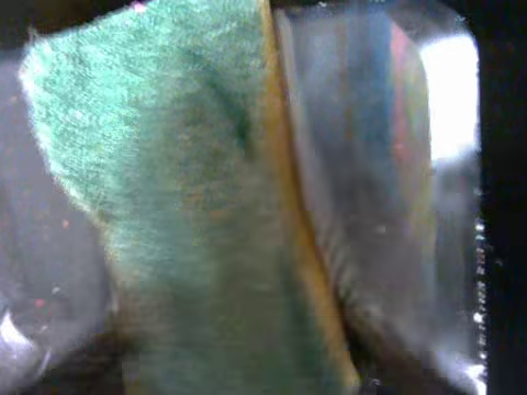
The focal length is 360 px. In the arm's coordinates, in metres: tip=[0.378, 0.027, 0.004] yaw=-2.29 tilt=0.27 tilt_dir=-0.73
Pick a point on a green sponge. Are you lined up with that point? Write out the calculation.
Green sponge: at (190, 198)
Where the gripper would land: (240, 326)
Gap right in the picture ≈ -0.012 m
Gap up in the picture ≈ 0.035 m
Picture right, in the arm's axes = (cos(yaw), sin(yaw)) = (cos(-2.29), sin(-2.29)) = (-0.659, -0.752)
Picture up, in the arm's axes = (-sin(yaw), cos(yaw)) = (0.752, -0.659)
Move = gap right × picture right + gap up × picture up = -0.012 × (-0.659, -0.752) + 0.035 × (0.752, -0.659) = (0.034, -0.014) m
Goal = tip + move = (0.378, 0.027) + (0.034, -0.014) = (0.412, 0.013) m
Distance to move = √(0.034² + (-0.014)²) = 0.037 m
Lined up (within 0.02 m)? 0.037 ≥ 0.02, so no
